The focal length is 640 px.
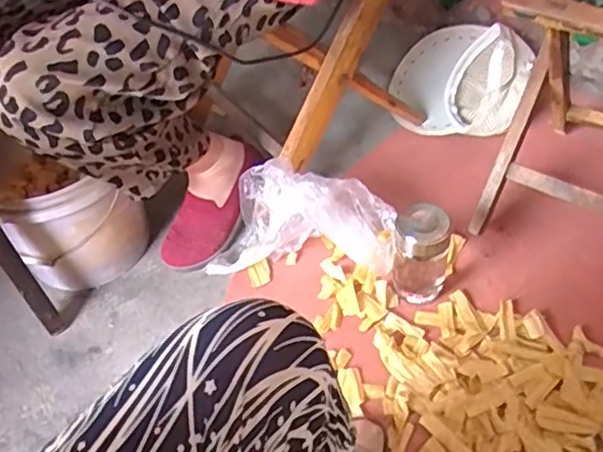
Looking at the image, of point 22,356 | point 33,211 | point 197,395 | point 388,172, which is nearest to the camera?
point 197,395

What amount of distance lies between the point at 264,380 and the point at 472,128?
866 millimetres

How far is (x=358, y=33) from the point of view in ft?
3.048

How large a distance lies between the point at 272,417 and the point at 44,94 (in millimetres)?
462

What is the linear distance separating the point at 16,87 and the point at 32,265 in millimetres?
357

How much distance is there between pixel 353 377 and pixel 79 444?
555 millimetres

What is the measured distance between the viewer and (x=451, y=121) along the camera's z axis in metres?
1.178

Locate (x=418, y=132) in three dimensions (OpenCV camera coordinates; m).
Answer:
(0.219, -0.175, 1.195)

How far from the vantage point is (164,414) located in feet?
1.158

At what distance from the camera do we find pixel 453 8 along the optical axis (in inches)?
52.30

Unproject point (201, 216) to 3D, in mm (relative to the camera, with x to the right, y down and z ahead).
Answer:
(-160, -15, 1013)

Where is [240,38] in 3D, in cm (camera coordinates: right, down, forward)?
(-7.3, -22.5, 76.2)

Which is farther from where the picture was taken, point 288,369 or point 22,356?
point 22,356

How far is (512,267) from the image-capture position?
97.7cm

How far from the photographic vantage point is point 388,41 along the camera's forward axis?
140.2 cm

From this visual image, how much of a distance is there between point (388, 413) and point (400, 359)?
0.256 ft

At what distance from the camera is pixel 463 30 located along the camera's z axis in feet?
4.049

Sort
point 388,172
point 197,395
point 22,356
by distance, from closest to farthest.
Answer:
point 197,395 < point 22,356 < point 388,172

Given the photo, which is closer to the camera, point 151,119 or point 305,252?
point 151,119

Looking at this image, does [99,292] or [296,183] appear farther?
[99,292]

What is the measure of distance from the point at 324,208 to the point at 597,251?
43.9 cm

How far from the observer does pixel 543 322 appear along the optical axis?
35.31 inches

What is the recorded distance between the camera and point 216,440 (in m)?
0.346
